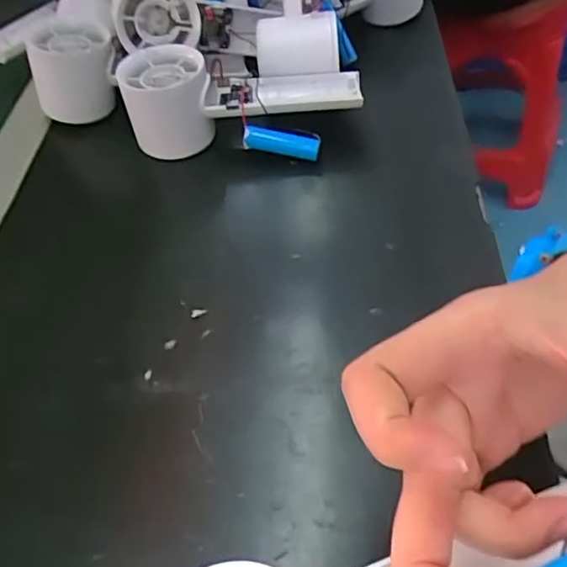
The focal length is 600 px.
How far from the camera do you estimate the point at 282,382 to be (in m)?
0.292

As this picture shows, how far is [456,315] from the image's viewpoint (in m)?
0.185

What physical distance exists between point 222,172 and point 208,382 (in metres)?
0.177

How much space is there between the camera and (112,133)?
1.429ft

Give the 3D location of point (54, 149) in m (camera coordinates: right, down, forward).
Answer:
(-0.172, -0.101, 0.452)

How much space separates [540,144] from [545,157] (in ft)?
0.124

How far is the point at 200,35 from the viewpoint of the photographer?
429 millimetres

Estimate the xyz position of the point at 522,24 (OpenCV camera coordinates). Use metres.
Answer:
(0.450, -0.486, 1.133)

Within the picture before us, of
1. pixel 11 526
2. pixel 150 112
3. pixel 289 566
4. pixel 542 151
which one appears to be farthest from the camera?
pixel 542 151

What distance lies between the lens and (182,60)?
0.402 meters

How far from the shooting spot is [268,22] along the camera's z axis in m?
0.426

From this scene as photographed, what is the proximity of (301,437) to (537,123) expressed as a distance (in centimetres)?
129.6

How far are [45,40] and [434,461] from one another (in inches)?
15.53

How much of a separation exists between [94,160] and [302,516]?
0.306 m

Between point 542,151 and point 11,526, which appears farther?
point 542,151

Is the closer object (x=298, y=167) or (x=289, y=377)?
(x=289, y=377)

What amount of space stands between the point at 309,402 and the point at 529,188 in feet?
4.334

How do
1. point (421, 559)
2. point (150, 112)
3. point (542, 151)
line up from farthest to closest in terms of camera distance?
point (542, 151) > point (150, 112) > point (421, 559)

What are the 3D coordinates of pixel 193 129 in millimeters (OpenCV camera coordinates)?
(-60, -102, 397)

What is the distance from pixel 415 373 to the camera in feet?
0.577

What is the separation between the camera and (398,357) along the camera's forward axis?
176mm

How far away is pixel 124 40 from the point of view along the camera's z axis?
415mm

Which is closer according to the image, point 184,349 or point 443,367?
point 443,367
